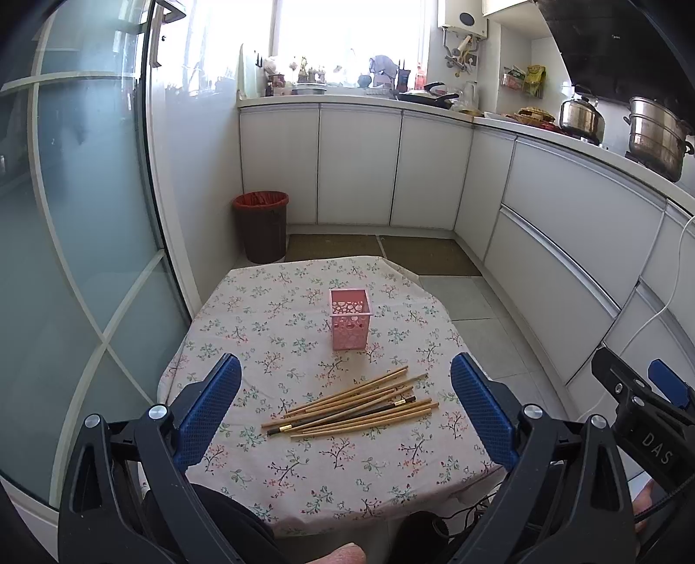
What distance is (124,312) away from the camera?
1.072ft

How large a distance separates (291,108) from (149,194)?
3.145 ft

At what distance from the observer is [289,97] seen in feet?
3.337

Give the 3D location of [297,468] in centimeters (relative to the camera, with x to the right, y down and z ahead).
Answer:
(-7.5, 27.6, 32.4)

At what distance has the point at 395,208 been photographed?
1429 millimetres

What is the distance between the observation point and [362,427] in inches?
15.29

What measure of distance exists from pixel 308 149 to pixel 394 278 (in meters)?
0.860

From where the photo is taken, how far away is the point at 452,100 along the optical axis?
1.277 metres

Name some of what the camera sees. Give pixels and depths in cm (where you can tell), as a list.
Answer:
- flowered tablecloth [278, 329]: 56.2 cm
- pink perforated holder [349, 318]: 48.1 cm
- glass door [78, 242]
- red liner [262, 199]

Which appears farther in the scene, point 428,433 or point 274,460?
point 428,433

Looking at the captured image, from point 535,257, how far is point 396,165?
0.820 metres

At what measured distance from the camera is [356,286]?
70.1 centimetres

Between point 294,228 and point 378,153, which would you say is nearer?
point 378,153

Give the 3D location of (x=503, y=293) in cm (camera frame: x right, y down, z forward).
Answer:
(71.2, 4.8, 107.6)

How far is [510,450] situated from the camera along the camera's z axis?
6.1 centimetres

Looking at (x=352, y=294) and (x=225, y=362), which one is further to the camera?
(x=352, y=294)

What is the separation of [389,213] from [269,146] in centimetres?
74.3

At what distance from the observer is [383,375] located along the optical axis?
1.555ft
